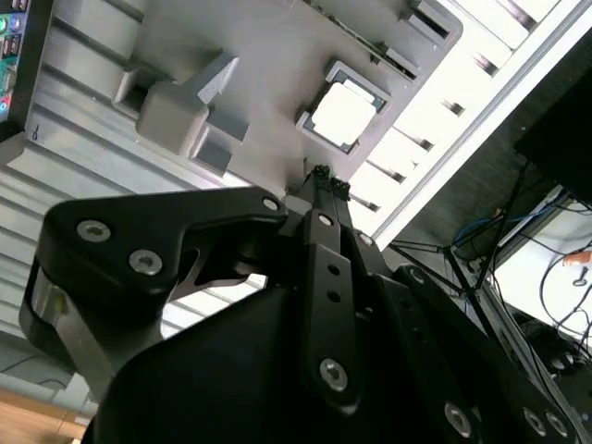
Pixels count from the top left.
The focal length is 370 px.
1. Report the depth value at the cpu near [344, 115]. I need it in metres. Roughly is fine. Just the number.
0.30
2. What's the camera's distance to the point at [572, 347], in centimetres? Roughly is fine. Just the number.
162
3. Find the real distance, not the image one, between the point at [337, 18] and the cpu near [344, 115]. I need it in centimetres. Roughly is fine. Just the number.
7
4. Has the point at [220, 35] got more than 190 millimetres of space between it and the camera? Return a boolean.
True
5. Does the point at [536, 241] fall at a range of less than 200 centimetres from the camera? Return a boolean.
True
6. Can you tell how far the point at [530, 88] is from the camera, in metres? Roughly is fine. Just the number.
0.31
